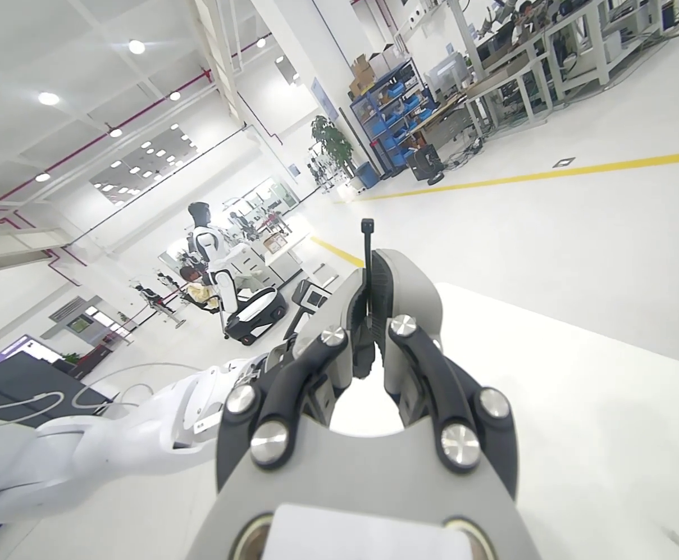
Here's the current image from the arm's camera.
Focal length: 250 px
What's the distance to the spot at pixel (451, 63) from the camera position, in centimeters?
317.1 centimeters, roughly.

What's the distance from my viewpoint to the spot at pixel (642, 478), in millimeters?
It's roughly 236 millimeters from the lens.

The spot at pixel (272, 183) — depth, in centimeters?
Roughly 727.4 centimeters from the viewpoint.

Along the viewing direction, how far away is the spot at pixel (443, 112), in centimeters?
The camera is 335.5 centimeters from the spot at pixel (443, 112).

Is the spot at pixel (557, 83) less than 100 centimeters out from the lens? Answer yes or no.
No

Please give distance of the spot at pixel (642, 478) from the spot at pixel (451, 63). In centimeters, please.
That's roughly 455.5 centimeters.

